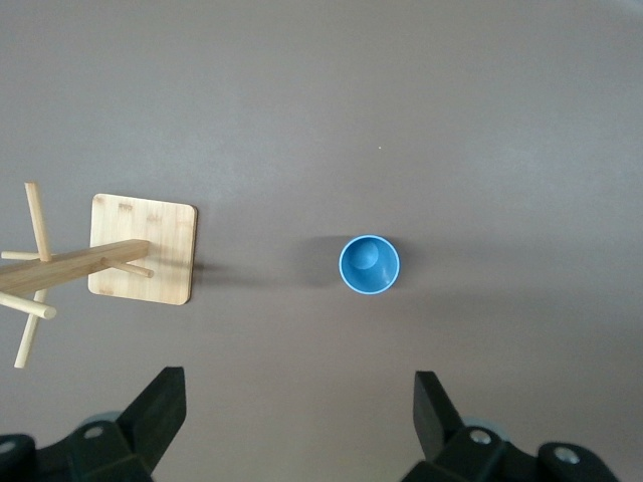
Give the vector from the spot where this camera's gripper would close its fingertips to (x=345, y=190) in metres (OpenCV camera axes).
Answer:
(0.042, -0.148, 0.441)

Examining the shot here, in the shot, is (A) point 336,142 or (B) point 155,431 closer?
(B) point 155,431

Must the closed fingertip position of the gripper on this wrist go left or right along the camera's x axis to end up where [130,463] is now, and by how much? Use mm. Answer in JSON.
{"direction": "left", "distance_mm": 35}

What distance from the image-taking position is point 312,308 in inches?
24.68

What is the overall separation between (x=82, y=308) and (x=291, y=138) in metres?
0.44

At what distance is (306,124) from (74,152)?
0.37 m

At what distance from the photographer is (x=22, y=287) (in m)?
0.35

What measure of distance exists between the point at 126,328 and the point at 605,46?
2.830 ft

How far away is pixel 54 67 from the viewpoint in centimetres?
58.9

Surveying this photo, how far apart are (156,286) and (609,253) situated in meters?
0.72

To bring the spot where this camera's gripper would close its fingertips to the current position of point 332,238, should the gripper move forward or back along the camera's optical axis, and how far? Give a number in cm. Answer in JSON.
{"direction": "forward", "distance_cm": 45.0}

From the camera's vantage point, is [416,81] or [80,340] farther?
[80,340]

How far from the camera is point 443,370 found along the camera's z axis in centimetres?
63.5

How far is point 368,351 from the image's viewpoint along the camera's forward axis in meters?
0.63

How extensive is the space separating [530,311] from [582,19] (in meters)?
0.45

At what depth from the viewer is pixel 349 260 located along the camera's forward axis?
61.3 centimetres

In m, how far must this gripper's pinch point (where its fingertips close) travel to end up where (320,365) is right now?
0.49

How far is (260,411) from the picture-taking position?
647 millimetres

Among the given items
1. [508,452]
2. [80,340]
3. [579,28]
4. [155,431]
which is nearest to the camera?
[508,452]

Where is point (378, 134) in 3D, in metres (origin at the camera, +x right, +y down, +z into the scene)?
(0.082, -0.170, 0.595)

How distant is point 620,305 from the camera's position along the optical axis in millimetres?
619

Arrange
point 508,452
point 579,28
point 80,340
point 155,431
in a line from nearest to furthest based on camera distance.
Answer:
point 508,452 → point 155,431 → point 579,28 → point 80,340

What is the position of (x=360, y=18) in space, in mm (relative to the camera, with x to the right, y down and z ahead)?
(53, -338, 575)

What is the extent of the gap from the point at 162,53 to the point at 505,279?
63.7 cm

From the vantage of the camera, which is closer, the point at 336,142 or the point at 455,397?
the point at 336,142

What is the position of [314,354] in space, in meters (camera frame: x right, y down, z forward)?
(-0.016, 0.179, 0.635)

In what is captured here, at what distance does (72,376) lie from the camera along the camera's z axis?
0.65 metres
